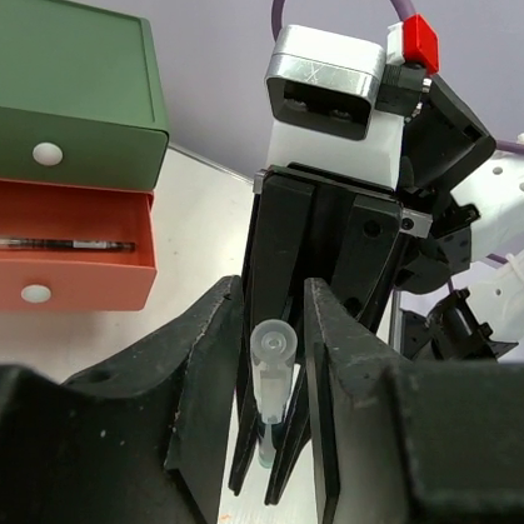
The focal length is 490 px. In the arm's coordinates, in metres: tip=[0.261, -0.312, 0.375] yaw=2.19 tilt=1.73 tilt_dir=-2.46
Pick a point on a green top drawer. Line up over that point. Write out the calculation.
Green top drawer: pixel (33, 86)
Spot straight below the gripper: (180, 465)
Error right in the image ≈ -0.171 m
Error up in the image ≈ 0.267 m
Image right, in the arm's axes = (cos(yaw), sin(yaw)) = (cos(2.19), sin(2.19)) = (-0.580, 0.814)
Image up, in the arm's axes = (-sin(yaw), cos(yaw)) = (-0.814, -0.580)
Move = error right × image right + error up × image up = -0.171 × (-0.580, 0.814) + 0.267 × (-0.814, -0.580) = (-0.118, -0.294) m
Target = tip + move = (0.261, -0.312) + (-0.118, -0.294) = (0.143, -0.606) m
Length of the move = √((-0.118)² + (-0.294)²) = 0.317 m
Lined up to begin with (within 0.02 m)? 0.317 ≥ 0.02, so no
